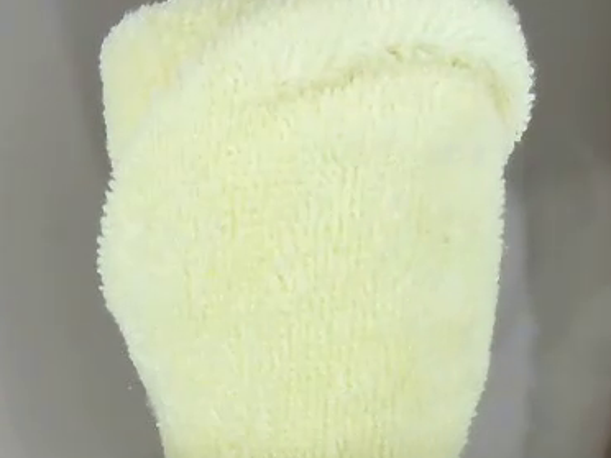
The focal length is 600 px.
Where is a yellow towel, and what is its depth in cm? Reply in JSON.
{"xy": [316, 122], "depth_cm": 7.9}
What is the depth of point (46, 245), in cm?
14.7
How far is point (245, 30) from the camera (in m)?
0.077
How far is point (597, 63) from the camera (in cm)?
16.7
